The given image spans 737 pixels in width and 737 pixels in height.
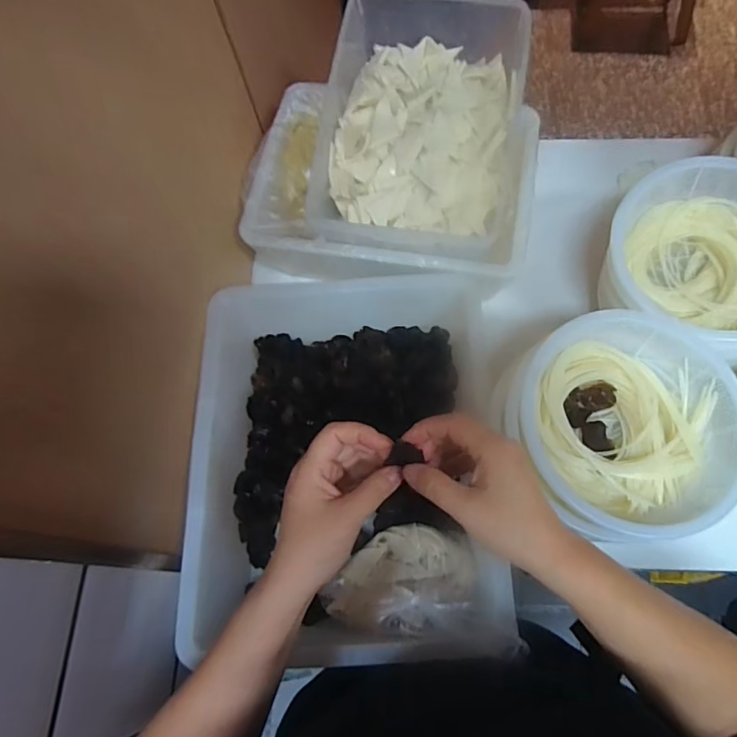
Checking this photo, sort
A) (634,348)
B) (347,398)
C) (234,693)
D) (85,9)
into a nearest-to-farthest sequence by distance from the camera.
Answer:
(234,693) < (85,9) < (634,348) < (347,398)

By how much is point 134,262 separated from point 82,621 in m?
0.26

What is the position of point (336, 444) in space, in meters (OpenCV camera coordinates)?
(-0.021, 0.053, 0.349)

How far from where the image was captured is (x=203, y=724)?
0.30 meters

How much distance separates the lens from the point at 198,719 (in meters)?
0.30

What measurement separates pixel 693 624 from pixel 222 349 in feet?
1.49

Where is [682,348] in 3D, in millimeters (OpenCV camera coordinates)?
(270, -16, 420)

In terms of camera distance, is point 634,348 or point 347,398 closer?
point 634,348

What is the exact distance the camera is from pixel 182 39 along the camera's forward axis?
507mm

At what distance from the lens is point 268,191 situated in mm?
610

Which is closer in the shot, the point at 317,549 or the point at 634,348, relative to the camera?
the point at 317,549

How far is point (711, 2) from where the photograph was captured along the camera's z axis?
2.02 metres

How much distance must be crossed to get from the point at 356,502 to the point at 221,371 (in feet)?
0.80

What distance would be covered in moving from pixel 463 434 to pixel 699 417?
0.789 ft

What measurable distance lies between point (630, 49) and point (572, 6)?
0.29 meters

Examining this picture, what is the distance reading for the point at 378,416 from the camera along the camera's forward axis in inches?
21.42

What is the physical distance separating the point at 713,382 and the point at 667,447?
0.07 meters

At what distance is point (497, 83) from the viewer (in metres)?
0.62

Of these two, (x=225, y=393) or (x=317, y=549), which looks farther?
(x=225, y=393)

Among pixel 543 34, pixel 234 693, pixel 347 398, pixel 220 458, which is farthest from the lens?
pixel 543 34

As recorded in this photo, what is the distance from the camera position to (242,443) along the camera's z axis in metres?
0.54

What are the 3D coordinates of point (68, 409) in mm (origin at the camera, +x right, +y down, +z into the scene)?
(-199, 30, 362)

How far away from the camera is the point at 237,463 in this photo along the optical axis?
527 mm
